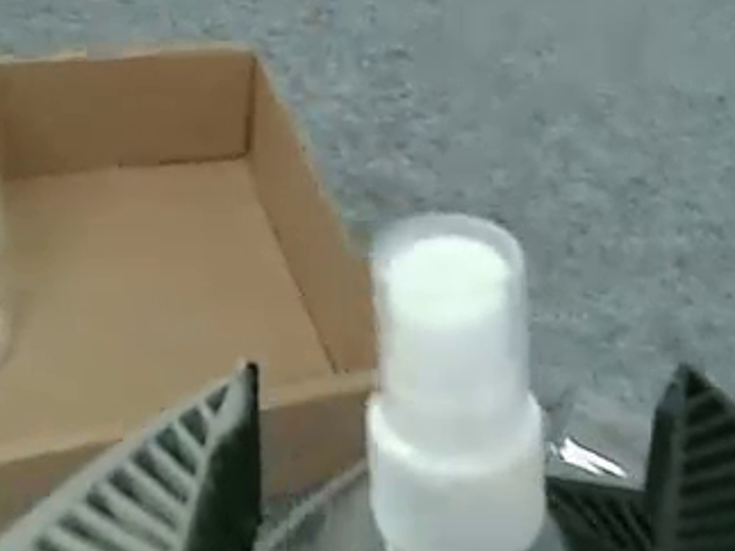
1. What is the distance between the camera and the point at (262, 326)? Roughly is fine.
The point at (262, 326) sits about 0.32 m away.
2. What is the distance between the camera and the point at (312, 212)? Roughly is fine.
The point at (312, 212) sits about 0.31 m away.
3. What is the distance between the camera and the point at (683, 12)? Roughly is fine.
The point at (683, 12) sits about 0.45 m away.
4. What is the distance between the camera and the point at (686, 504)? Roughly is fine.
The point at (686, 504) sits about 0.10 m away.
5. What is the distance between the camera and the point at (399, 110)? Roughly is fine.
The point at (399, 110) sits about 0.38 m away.
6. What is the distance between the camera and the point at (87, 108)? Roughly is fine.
The point at (87, 108) sits about 0.33 m away.
